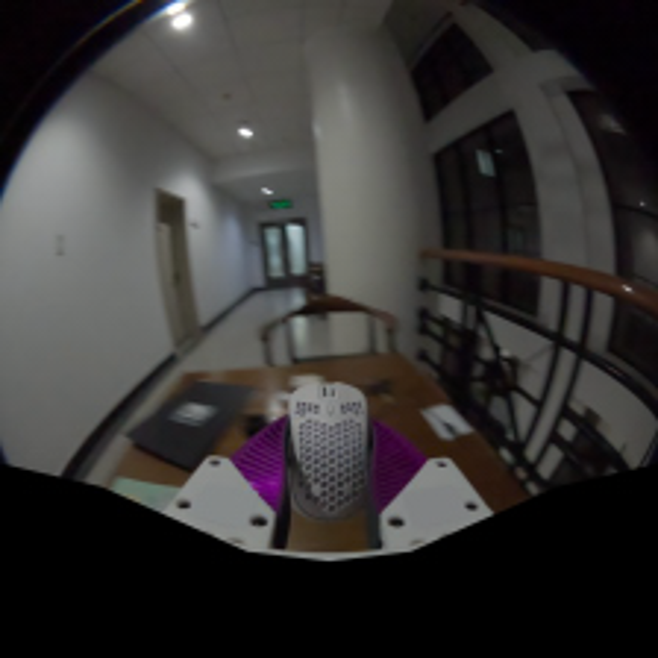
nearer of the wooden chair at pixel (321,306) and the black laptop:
the black laptop
